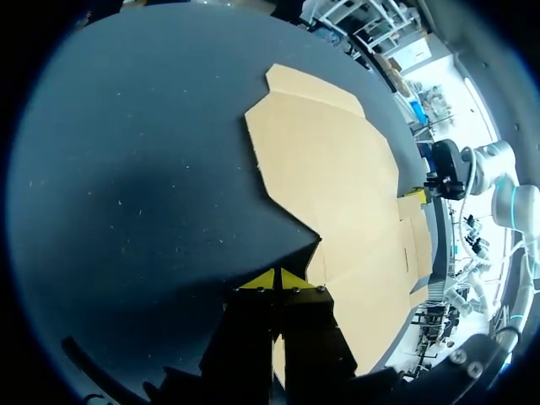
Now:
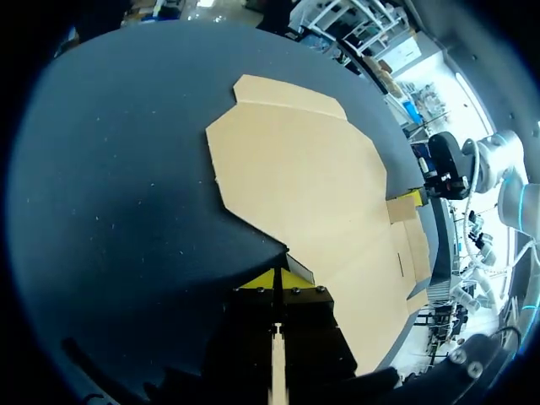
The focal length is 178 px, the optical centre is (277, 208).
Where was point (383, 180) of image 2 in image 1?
[395, 178]
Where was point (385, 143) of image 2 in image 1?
[396, 141]
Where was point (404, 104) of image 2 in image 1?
[411, 103]
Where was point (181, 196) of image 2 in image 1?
[220, 181]
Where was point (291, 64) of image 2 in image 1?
[313, 57]
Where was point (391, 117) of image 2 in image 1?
[400, 116]
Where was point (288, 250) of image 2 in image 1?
[320, 239]
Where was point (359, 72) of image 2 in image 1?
[367, 67]
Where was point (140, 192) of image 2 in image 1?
[174, 176]
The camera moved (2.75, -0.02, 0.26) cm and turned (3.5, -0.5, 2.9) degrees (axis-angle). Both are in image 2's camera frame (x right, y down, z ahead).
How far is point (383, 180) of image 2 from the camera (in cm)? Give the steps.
Same point in image 1: (395, 178)
Lens distortion: too large to triangulate
Depth ≈ 25.3 cm
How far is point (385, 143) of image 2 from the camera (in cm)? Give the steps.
Same point in image 1: (396, 141)
Lens distortion: too large to triangulate
Depth ≈ 32.8 cm
